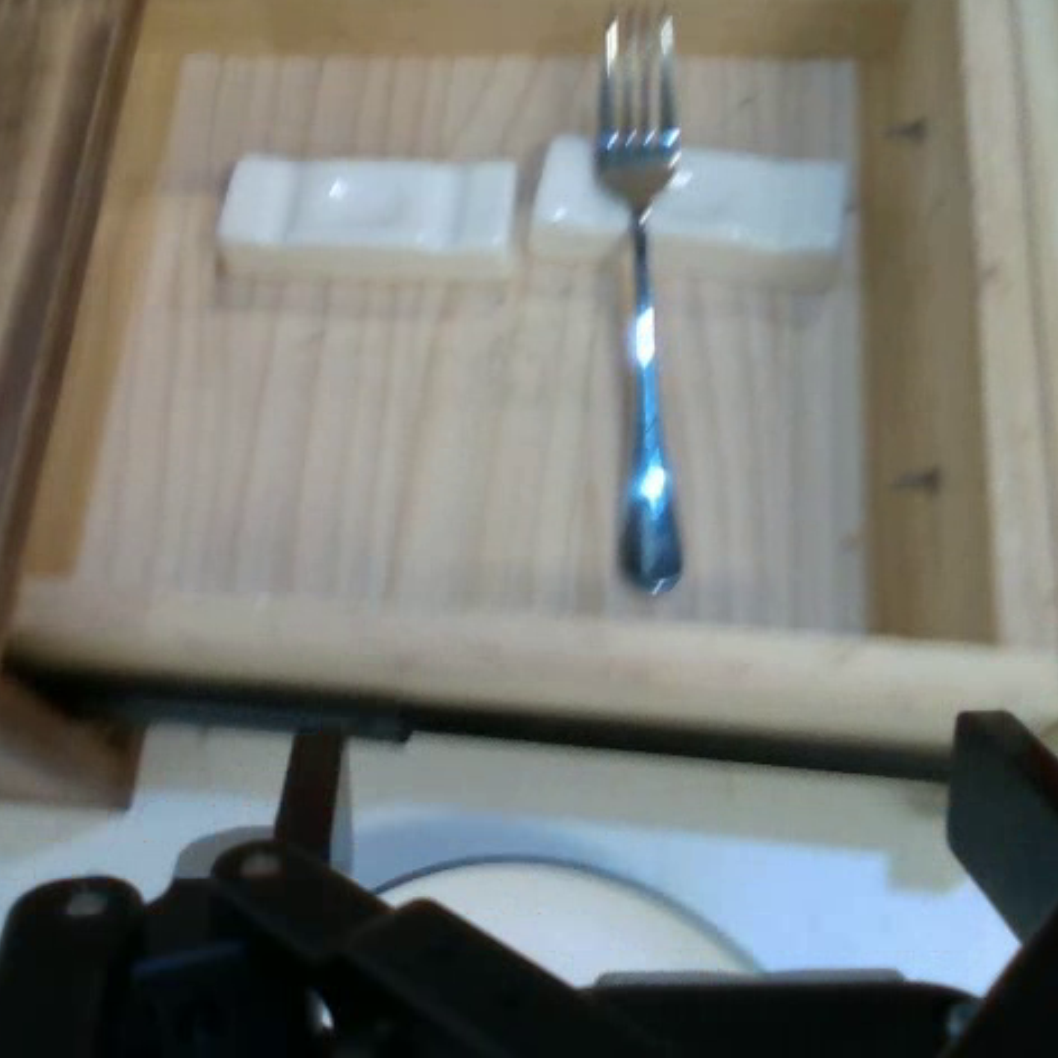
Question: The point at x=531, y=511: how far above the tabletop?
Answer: Around 0.024 metres

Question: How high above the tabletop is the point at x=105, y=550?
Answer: Around 0.025 metres

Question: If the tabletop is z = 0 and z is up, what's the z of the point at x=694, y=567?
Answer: Around 0.024 metres

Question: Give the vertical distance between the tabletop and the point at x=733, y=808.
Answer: Around 0.000 metres

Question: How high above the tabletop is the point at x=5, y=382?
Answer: Around 0.134 metres

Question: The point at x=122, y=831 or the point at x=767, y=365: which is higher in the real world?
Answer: The point at x=767, y=365

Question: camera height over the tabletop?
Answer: Around 0.438 metres

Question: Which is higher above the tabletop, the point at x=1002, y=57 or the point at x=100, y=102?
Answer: The point at x=100, y=102

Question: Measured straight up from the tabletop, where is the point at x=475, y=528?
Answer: Around 0.024 metres

